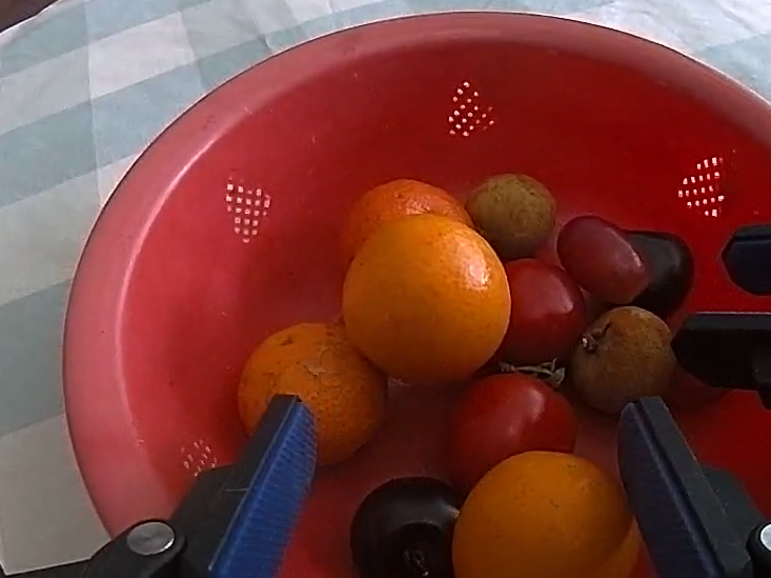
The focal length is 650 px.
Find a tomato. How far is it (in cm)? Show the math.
Location: (511, 414)
Edges: (446, 444), (566, 400)
Size in the image = √((566 - 446)² + (444 - 400)²) = 128 px
Real size ≈ 3.0 cm
Distance from the camera = focal length × real size / size in the image = 650 × 3.0 / 128 = 15.2 cm
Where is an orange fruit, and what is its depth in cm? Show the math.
Location: (423, 285)
Edges: (426, 214), (426, 382)
Size in the image = 382 - 214 = 168 px
Real size ≈ 3.8 cm
Distance from the camera = focal length × real size / size in the image = 650 × 3.8 / 168 = 14.7 cm
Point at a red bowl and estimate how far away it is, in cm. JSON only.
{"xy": [212, 247], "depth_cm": 16.7}
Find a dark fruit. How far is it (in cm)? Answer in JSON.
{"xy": [406, 523], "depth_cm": 12.8}
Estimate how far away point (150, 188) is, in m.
0.150
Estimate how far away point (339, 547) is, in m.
0.136
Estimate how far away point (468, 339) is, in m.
0.143
